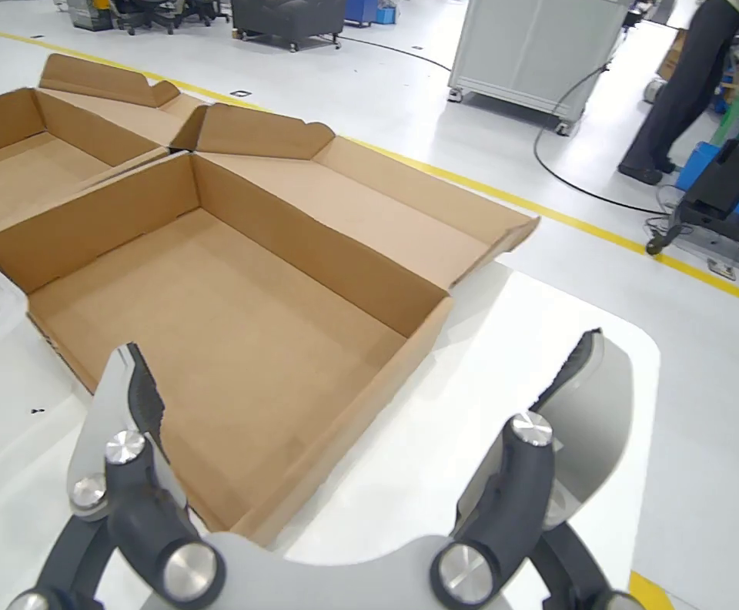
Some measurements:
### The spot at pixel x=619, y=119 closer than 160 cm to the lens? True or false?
False.

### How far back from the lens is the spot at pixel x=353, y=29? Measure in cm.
457.0 cm.

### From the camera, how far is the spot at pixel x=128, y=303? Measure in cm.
32.9 cm.

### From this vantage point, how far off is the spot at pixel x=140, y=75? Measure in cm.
62.1 cm.

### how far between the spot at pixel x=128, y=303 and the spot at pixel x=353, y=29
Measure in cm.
544.4 cm.

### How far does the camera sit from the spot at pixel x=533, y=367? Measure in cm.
34.5 cm.

